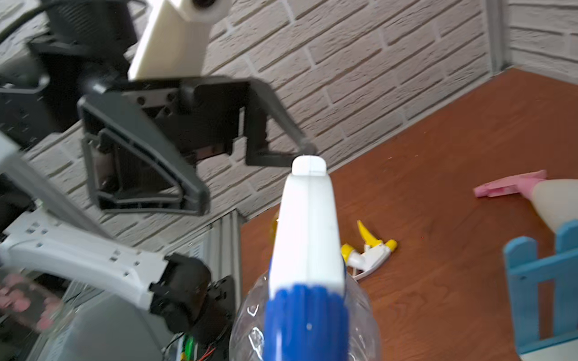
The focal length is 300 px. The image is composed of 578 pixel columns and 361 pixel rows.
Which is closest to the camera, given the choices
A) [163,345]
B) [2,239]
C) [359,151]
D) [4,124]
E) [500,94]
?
[4,124]

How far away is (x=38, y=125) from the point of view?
26.1cm

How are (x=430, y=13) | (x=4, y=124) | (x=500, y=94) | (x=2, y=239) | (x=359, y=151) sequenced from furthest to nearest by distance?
(x=359, y=151), (x=430, y=13), (x=500, y=94), (x=2, y=239), (x=4, y=124)

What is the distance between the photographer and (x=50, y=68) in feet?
0.824

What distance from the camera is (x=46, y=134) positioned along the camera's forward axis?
265 millimetres

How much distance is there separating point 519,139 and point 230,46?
1.846ft

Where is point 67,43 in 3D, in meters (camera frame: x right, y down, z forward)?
(-0.161, -0.093, 0.237)

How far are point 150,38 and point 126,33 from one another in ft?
0.202

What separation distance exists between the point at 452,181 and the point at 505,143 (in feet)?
0.371

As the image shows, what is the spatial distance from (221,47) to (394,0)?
37.3 cm

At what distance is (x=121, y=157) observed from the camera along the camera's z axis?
0.598 ft

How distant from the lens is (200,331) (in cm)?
47.9

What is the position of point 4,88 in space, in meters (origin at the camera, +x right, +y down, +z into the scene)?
(-0.218, -0.066, 0.251)

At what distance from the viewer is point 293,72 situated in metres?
0.675

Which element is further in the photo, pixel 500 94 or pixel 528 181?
pixel 500 94

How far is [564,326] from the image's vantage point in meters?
0.274

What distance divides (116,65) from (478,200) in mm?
490

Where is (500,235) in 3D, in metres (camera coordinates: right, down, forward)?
(0.292, 0.071, 0.398)

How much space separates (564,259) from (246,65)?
0.600 metres

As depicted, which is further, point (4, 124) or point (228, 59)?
point (228, 59)

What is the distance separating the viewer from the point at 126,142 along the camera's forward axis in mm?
169

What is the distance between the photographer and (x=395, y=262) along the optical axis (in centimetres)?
45.0

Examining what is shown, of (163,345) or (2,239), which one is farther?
(163,345)
